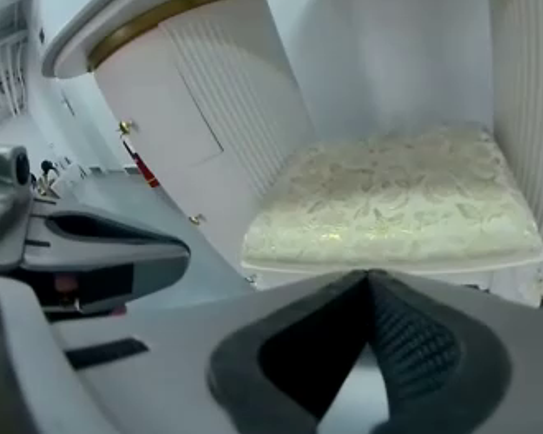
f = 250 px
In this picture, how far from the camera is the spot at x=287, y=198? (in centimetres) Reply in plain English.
Looks like 35.0 cm.
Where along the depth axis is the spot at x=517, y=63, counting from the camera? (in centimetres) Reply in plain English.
Its depth is about 15.7 cm.
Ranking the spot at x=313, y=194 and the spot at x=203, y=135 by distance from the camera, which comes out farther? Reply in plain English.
Looks like the spot at x=203, y=135.
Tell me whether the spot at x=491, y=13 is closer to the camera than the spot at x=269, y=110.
Yes
